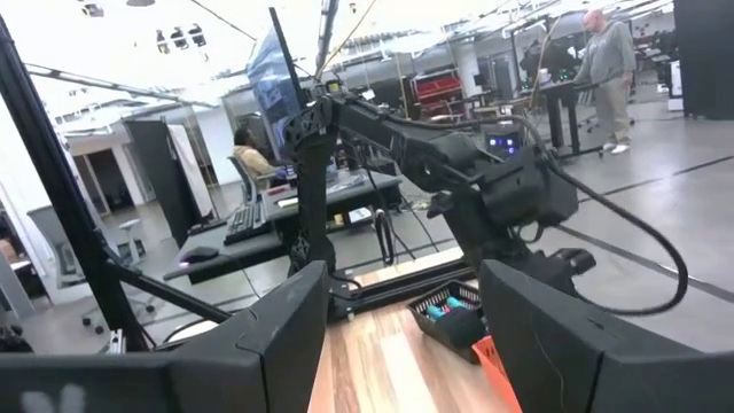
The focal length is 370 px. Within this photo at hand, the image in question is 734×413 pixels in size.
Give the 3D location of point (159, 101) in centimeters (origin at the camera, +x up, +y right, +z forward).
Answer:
(120.6, -235.2, 417.7)

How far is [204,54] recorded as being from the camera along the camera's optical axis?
416.6 cm

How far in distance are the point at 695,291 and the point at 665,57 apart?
14.073 ft

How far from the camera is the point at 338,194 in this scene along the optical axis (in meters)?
1.211

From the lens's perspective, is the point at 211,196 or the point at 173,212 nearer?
the point at 173,212

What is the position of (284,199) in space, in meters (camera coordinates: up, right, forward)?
(0.032, -0.287, 1.289)

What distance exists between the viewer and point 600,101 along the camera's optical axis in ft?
14.288

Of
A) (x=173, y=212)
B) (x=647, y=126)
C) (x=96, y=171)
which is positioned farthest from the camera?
(x=647, y=126)

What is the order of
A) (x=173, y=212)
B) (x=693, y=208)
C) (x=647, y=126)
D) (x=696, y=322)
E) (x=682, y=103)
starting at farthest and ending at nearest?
(x=647, y=126) → (x=682, y=103) → (x=173, y=212) → (x=693, y=208) → (x=696, y=322)

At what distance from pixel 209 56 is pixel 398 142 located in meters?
4.480

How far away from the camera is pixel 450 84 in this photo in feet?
15.049

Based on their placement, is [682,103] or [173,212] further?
[682,103]

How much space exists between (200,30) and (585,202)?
14.203ft

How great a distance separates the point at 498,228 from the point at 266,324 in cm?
35.3

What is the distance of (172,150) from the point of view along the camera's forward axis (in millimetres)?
3814

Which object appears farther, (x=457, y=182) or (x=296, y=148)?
(x=296, y=148)

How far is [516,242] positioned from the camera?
15.23 inches

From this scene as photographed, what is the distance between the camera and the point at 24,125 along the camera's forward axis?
57.5 cm

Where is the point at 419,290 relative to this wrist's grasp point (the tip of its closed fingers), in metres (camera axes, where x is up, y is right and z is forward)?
(-0.149, 0.094, 0.647)

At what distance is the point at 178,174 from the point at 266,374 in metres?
4.331

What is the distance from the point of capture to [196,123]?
4346mm

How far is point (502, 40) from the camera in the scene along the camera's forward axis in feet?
14.794

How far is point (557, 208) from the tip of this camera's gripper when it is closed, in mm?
288

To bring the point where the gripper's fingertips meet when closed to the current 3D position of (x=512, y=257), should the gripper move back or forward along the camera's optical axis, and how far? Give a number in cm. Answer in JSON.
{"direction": "forward", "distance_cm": 27.3}

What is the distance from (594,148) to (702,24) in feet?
5.825

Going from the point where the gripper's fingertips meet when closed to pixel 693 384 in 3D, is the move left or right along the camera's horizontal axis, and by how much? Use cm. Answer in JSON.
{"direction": "right", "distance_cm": 2.8}

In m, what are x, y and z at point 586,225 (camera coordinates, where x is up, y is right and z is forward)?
(-0.133, 1.688, 2.852)
